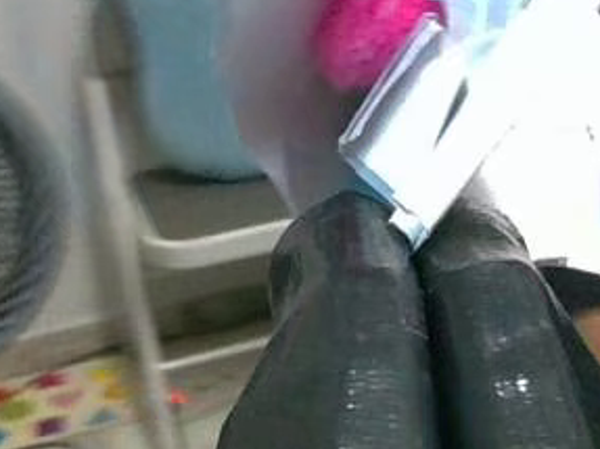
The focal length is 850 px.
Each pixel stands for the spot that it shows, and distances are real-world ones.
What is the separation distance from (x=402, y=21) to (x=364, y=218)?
0.077 ft

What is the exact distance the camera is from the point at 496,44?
95 millimetres

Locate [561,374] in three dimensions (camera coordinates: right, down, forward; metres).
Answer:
(0.020, 0.011, 0.064)

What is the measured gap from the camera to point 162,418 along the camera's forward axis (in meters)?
1.274

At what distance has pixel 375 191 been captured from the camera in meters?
0.096

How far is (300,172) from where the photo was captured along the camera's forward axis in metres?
0.103

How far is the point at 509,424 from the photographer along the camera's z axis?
0.061 meters

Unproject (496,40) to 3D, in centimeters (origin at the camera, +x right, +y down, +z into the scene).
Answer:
(2.2, -2.1, 9.5)

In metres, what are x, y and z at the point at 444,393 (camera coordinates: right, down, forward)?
(0.011, 0.013, 0.066)

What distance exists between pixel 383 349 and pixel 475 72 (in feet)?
0.139

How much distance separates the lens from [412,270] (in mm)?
83

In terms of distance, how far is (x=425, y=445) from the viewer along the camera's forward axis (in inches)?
2.36

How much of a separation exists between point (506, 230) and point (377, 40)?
0.026 m

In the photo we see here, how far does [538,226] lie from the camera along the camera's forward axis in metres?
0.107

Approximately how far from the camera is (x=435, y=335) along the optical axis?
0.238 feet
